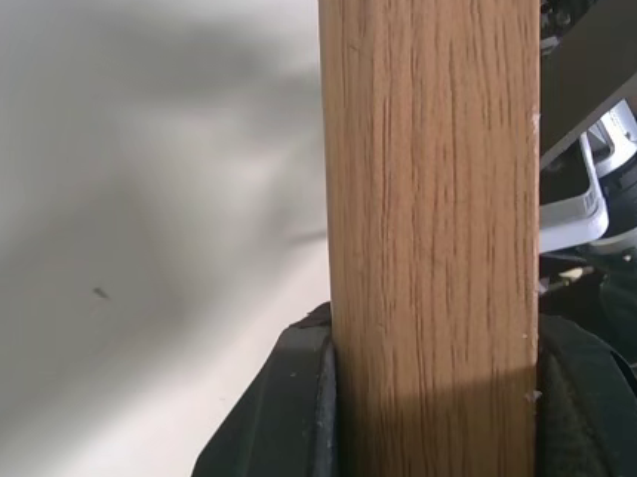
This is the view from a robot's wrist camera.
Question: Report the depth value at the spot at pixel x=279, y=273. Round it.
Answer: About 28 centimetres.

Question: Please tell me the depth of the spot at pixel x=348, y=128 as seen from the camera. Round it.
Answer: About 8 centimetres.

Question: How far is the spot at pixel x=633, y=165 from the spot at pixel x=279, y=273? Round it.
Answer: About 19 centimetres.

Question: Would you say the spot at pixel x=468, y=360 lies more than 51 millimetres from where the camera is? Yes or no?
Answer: Yes.

